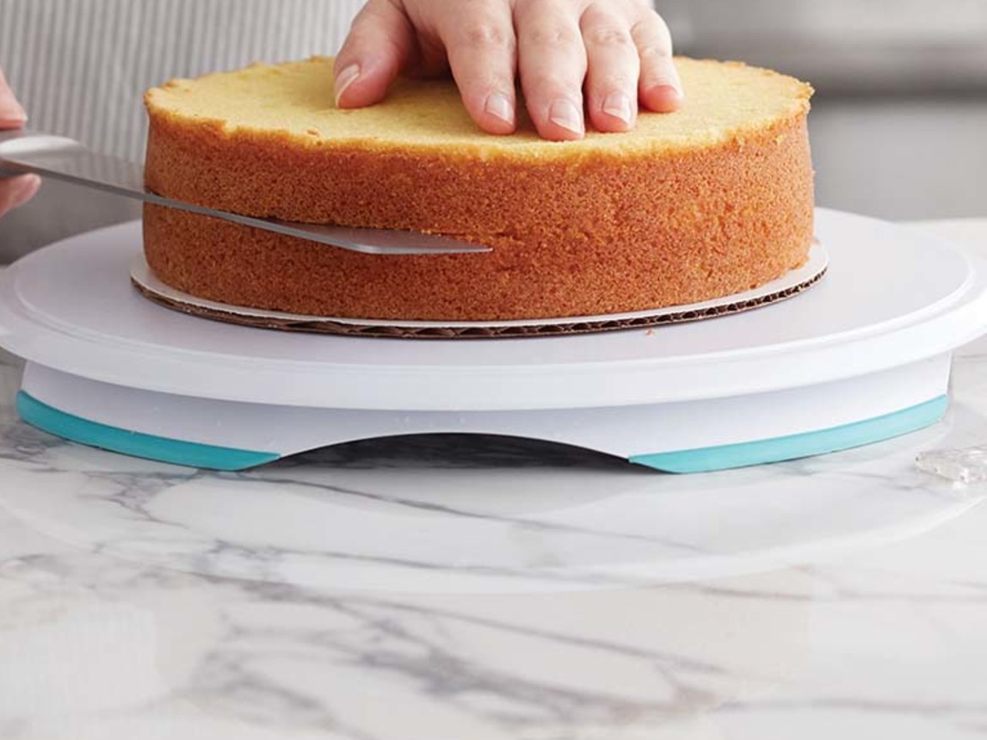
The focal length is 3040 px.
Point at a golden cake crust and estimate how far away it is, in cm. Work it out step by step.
Position in the image: (485, 193)
Opposite edges: (150, 188), (811, 203)
Size in pixels = √((811 − 150)² + (203 − 188)²) = 661 px
True size ≈ 20.3 cm
Depth = focal length × true size / size in pixels = 3040 × 20.3 / 661 = 93.4 cm
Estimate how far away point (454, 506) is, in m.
0.874
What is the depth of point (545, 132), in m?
0.932
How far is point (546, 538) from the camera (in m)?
0.850
